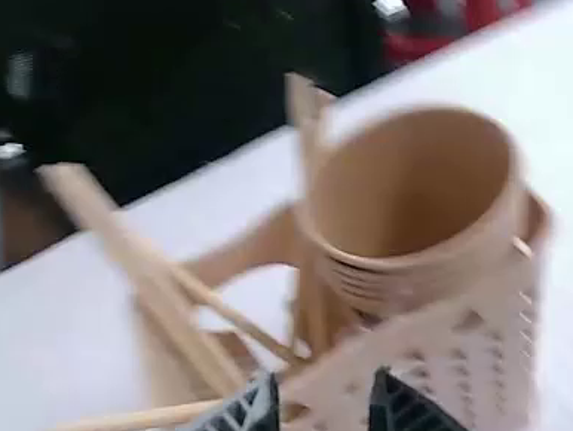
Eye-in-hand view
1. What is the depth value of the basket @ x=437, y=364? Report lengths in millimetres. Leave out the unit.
251
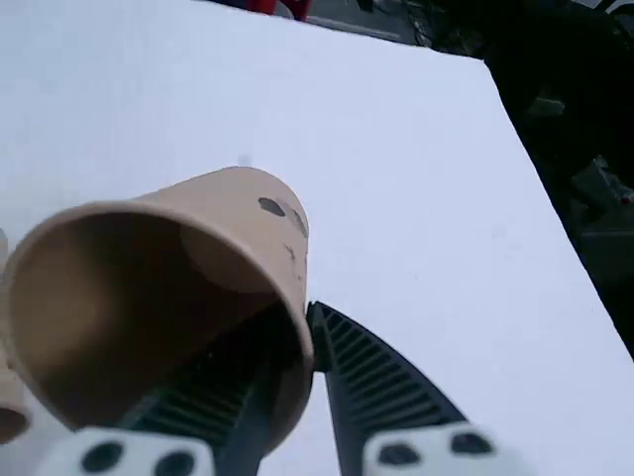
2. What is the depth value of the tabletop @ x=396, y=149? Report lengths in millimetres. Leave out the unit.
380
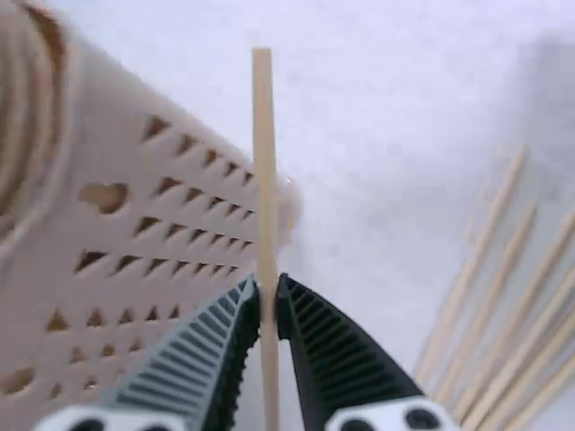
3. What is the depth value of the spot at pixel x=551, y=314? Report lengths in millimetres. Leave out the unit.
187
